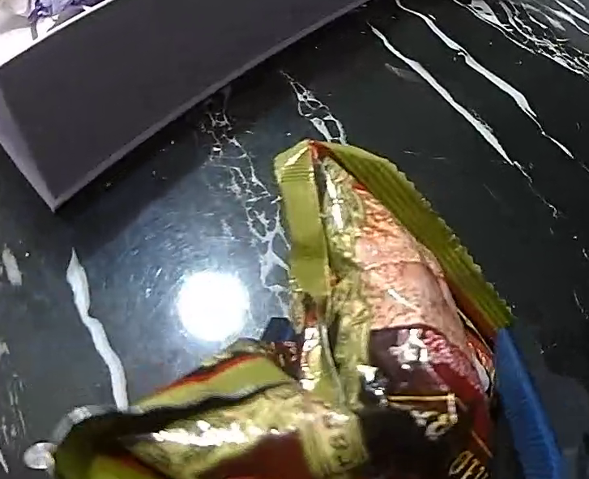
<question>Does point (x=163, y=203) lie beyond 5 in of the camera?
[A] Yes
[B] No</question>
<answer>[A]</answer>
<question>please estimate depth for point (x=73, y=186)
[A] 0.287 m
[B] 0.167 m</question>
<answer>[B]</answer>
